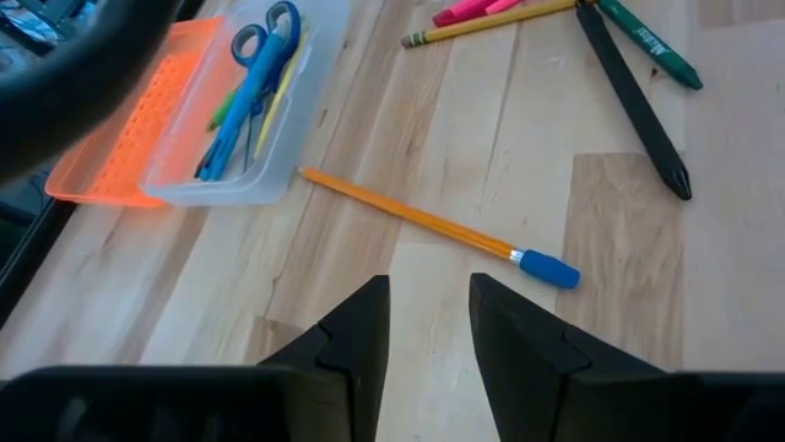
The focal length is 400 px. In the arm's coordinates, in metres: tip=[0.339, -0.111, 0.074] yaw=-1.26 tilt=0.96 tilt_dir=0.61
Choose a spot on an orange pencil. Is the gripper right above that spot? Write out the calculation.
Orange pencil: at (432, 224)
Where the gripper would land: (492, 359)
Offset right in the image ≈ -0.022 m
Offset up in the image ≈ 0.072 m
Image right, in the arm's axes = (cos(yaw), sin(yaw)) = (cos(-1.26), sin(-1.26)) = (0.306, -0.952)
Image up, in the arm's axes = (-sin(yaw), cos(yaw)) = (0.952, 0.306)
Move = offset right * image right + offset up * image up = -0.022 * (0.306, -0.952) + 0.072 * (0.952, 0.306) = (0.062, 0.043) m
New position = tip + move = (0.339, -0.111) + (0.062, 0.043) = (0.401, -0.068) m
Distance to move = sqrt(0.062^2 + 0.043^2) = 0.075 m
Lined up (within 0.02 m)? 0.075 >= 0.02, so no
